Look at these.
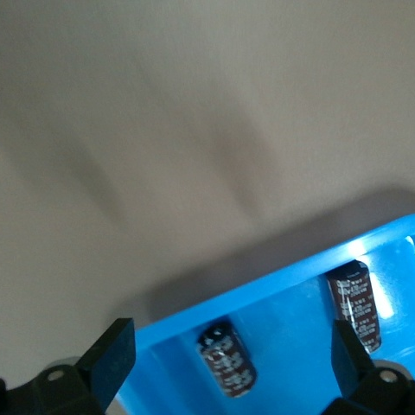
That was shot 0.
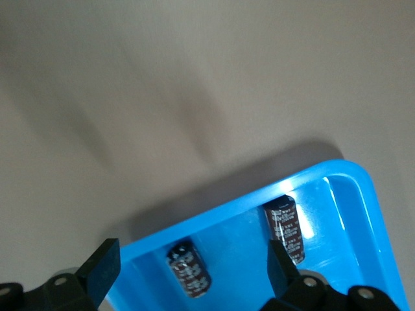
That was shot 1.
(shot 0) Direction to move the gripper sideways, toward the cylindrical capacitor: right.
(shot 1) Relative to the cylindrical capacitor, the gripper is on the left.
